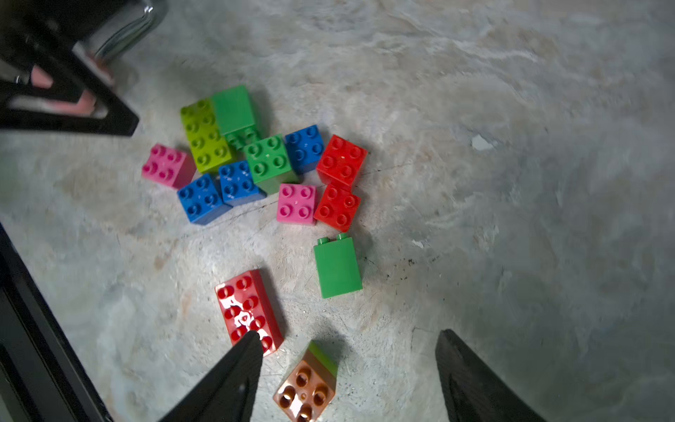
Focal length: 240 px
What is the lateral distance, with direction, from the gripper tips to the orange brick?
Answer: 2.8 centimetres to the left
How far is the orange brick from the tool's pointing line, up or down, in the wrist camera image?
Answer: 8.8 centimetres down
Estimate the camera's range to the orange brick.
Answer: 16.3 centimetres
